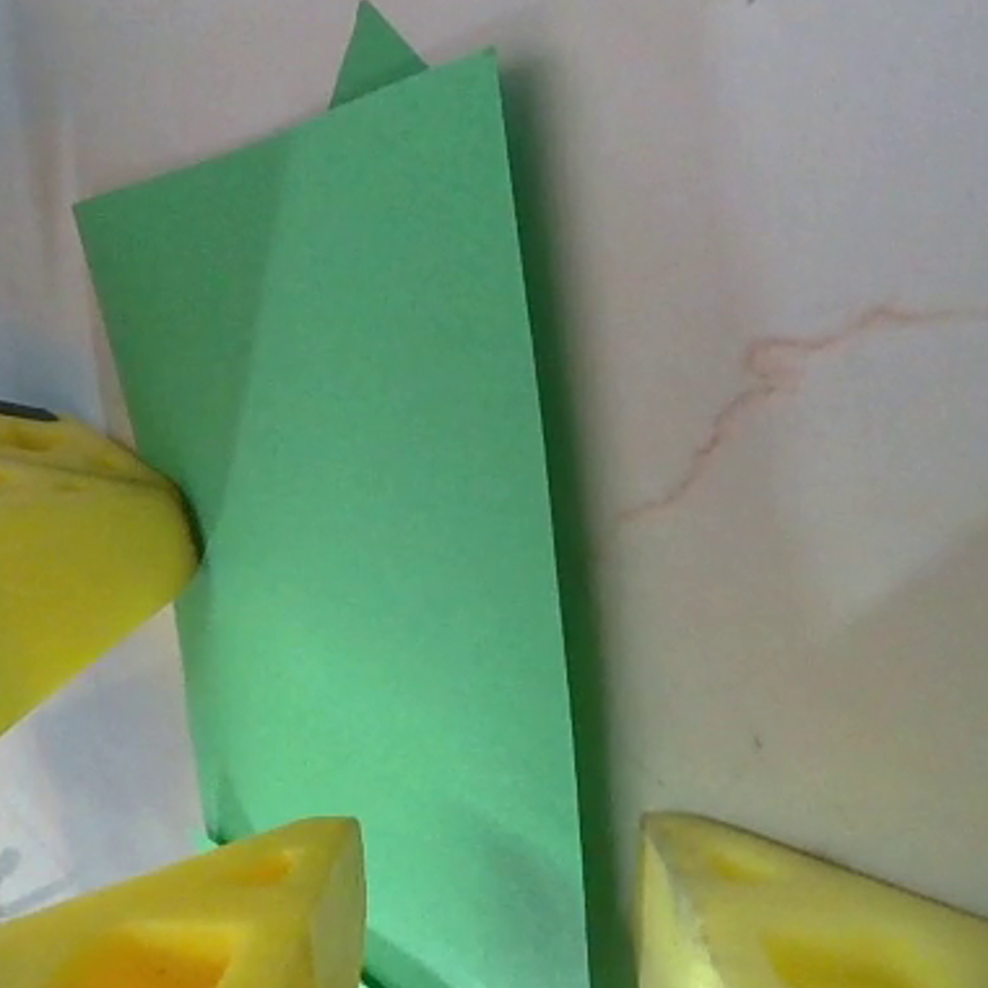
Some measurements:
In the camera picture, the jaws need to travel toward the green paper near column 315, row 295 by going up.
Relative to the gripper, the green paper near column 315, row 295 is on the left.
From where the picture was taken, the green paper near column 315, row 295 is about four inches away.
